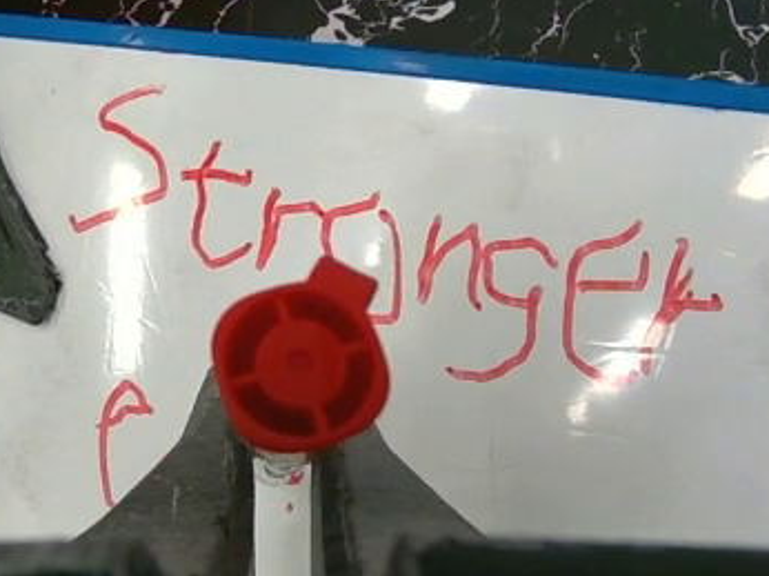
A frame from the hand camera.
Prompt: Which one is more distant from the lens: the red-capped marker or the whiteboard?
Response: Between the red-capped marker and the whiteboard, the more distant from the lens is the whiteboard.

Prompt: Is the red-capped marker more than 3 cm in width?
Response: Nope

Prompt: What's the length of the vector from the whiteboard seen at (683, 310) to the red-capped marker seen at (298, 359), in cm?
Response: The segment joining the whiteboard seen at (683, 310) and the red-capped marker seen at (298, 359) has a length of 14.4 cm.

